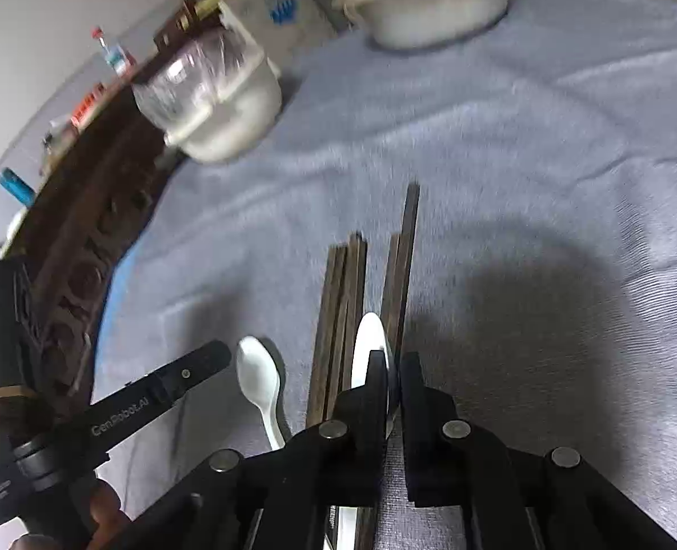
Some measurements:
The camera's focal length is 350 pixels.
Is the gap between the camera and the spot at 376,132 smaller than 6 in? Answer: No
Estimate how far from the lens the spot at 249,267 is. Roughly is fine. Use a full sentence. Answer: Relative to the camera, the spot at 249,267 sits at a depth of 11 in.
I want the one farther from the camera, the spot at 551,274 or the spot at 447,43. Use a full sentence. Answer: Between the spot at 551,274 and the spot at 447,43, the greater distance from the camera belongs to the spot at 447,43.
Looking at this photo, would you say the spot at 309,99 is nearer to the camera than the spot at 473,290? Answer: No
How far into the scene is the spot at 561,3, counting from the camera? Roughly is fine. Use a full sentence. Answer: The distance from the camera to the spot at 561,3 is 10 in.
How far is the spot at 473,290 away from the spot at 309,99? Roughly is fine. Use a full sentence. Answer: The distance of the spot at 473,290 from the spot at 309,99 is about 13 in.
